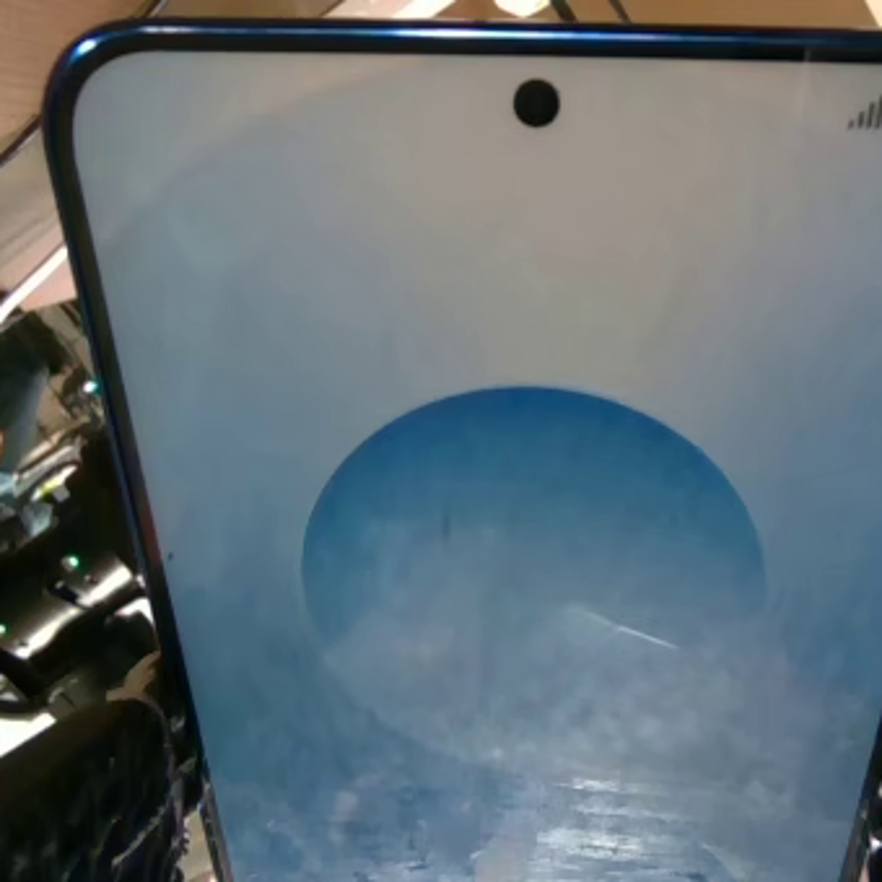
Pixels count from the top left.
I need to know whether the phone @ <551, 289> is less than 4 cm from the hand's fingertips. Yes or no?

no

